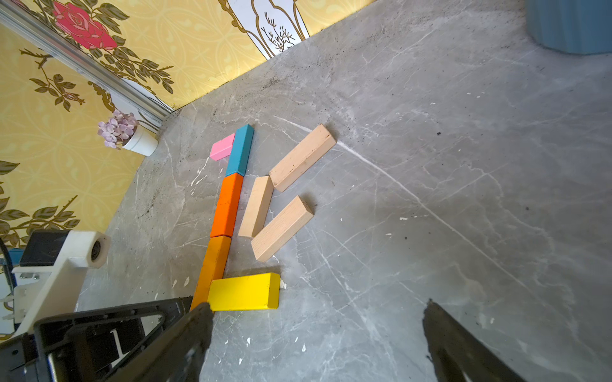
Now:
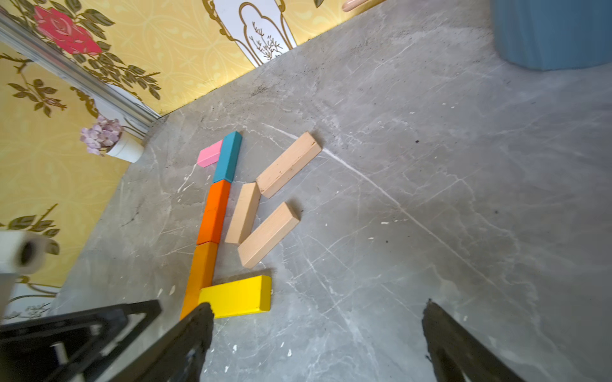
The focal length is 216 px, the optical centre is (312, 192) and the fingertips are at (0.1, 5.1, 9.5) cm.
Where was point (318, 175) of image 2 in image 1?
[332, 169]
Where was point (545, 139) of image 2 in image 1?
[584, 130]
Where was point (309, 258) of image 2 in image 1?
[324, 253]
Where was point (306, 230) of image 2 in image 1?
[320, 225]
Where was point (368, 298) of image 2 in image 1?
[385, 296]
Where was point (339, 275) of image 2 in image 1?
[355, 272]
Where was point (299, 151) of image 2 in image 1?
[312, 144]
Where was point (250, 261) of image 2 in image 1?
[263, 255]
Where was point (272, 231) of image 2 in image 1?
[285, 225]
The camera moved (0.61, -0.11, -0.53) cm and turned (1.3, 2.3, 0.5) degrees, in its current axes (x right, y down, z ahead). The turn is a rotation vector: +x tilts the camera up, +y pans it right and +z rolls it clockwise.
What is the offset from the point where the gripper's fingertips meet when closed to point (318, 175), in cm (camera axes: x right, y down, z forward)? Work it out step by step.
Match in image 1: (332, 169)
Lens distortion: small
Corrected for the turn = (332, 169) rotated by (-1.3, -2.3, -0.5) degrees = (323, 174)
Shift in x = 323 - 318 = 5 px, too small to triangulate
Estimated depth ≈ 25.7 cm
Right of the camera = (x - centre x) * depth / focal length = (318 - 312) * 25.7 / 216 = 0.7 cm
Down from the camera = (y - centre y) * depth / focal length = (175 - 192) * 25.7 / 216 = -2.0 cm
Offset = (right, down, depth) - fingertips = (0.7, -2.0, 25.7) - (0.1, 5.1, 9.5) = (0.6, -7.1, 16.2) cm
Between the fingers? no
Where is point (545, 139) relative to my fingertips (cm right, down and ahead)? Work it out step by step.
Match in image 1: (584, 130)
Lens distortion: small
Corrected for the turn = (584, 130) rotated by (-1.3, -2.3, -0.5) degrees = (561, 136)
Shift in x = 561 - 545 = 16 px
Pixels from centre = 561 - 312 = 249 px
Depth = (focal length * move right - pixels from centre * move ahead) / shift = (216 * 0.61 - 249 * (-0.53)) / 16 = (131.76 - (-131.97)) / 16 = 263.73 / 16 = 16.5 cm
Right of the camera ≈ 17.9 cm
Down from the camera ≈ -3.8 cm
Offset = (right, down, depth) - fingertips = (17.9, -3.8, 16.5) - (0.1, 5.1, 9.5) = (17.8, -8.9, 7.0) cm
Between the fingers? no
